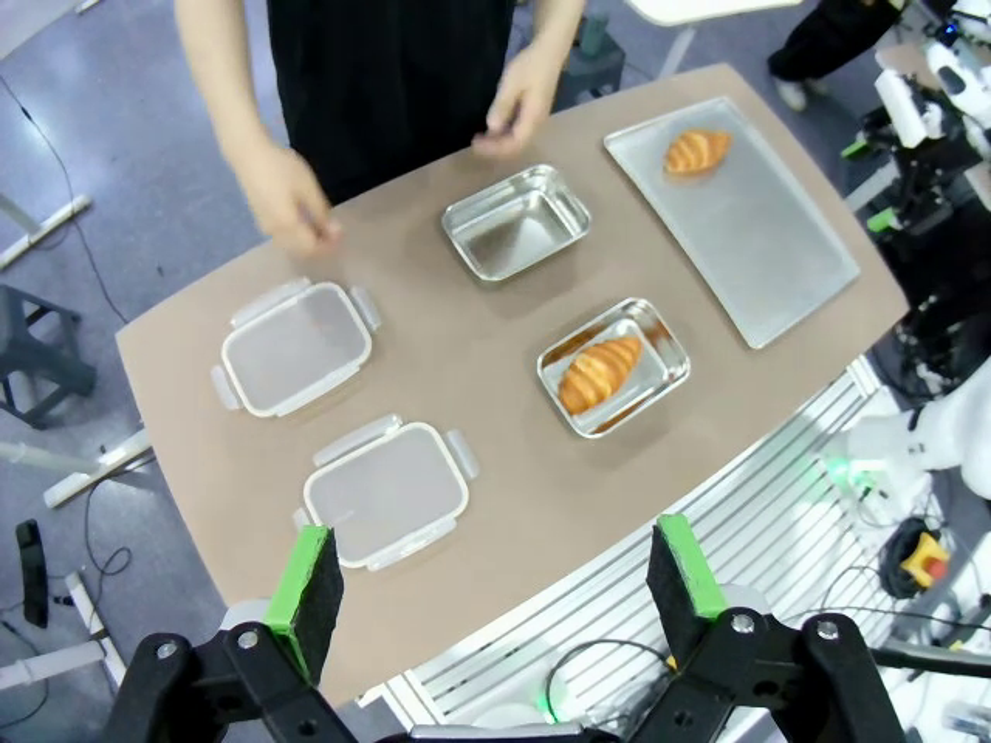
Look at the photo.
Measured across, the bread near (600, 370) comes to 2.5 inches.
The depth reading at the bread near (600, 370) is 27.2 inches.
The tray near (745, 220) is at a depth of 32.8 inches.
